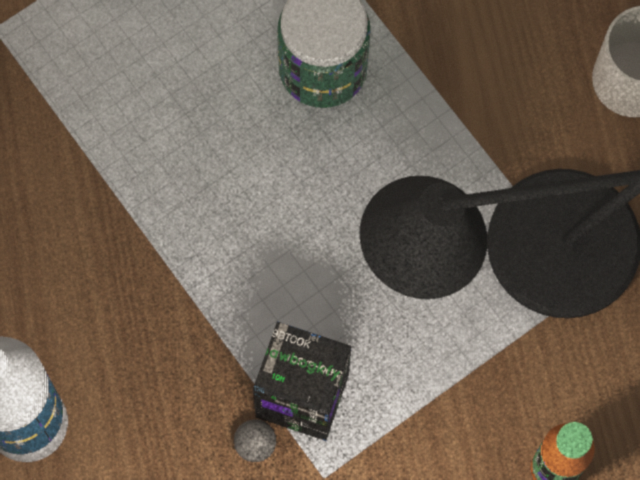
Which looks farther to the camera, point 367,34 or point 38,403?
point 367,34

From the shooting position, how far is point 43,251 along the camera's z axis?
1.950m

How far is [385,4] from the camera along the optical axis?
2.027 metres

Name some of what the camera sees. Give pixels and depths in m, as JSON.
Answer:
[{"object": "box", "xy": [301, 381], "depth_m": 1.786}, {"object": "bottle", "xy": [563, 453], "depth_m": 1.758}]

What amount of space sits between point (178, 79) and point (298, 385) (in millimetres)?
382

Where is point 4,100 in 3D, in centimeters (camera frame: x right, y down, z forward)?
(-31.4, -13.9, 199.5)

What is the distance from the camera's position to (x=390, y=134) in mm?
1987

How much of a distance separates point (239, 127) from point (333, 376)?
32.1cm

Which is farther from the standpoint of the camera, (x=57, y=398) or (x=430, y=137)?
(x=430, y=137)

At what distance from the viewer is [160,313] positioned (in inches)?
76.13

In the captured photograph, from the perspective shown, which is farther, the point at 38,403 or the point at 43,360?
the point at 43,360

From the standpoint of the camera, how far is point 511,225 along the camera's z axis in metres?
1.942

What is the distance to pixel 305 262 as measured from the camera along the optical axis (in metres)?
1.949

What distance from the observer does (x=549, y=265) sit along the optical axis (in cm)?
193.1

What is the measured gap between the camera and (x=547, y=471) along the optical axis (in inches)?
71.56

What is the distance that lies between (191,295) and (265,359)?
0.174 meters

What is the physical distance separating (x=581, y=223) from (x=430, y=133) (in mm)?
185

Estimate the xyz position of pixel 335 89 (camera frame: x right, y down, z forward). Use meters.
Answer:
(0.015, -0.146, 1.944)
